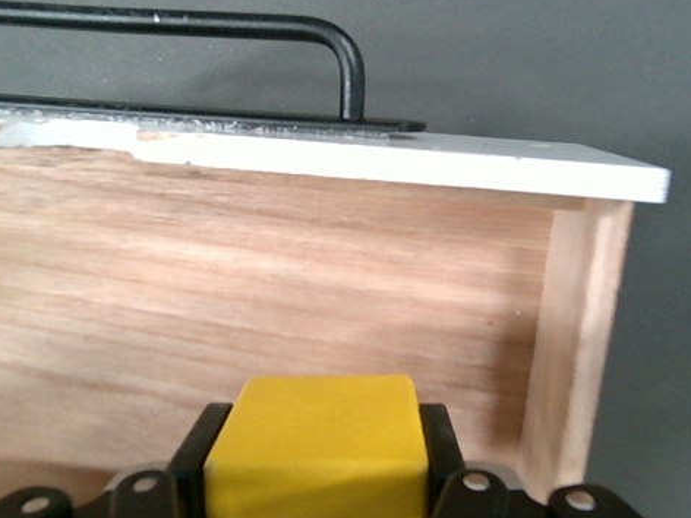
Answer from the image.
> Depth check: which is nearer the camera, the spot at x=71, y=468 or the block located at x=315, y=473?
The block located at x=315, y=473
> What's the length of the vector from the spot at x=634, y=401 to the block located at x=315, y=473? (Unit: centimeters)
31.0 centimeters
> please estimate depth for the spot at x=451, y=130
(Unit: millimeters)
319 millimeters
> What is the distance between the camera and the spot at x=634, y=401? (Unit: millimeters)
360 millimeters
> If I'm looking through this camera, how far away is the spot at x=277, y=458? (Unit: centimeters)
12.0 centimeters
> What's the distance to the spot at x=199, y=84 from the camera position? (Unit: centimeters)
32.3 centimeters
